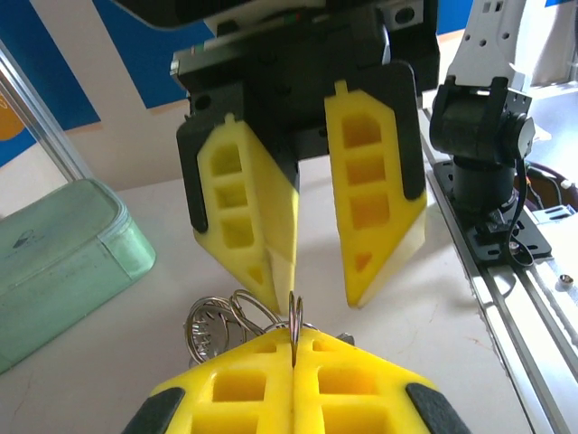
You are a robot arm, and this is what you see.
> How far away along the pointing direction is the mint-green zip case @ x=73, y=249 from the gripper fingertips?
0.298 m.
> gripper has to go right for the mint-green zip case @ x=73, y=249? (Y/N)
N.
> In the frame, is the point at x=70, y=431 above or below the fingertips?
Below.
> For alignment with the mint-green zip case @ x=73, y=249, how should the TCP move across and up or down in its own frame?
0.266 m left, 0.149 m down.
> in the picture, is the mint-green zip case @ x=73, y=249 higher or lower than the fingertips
Higher.
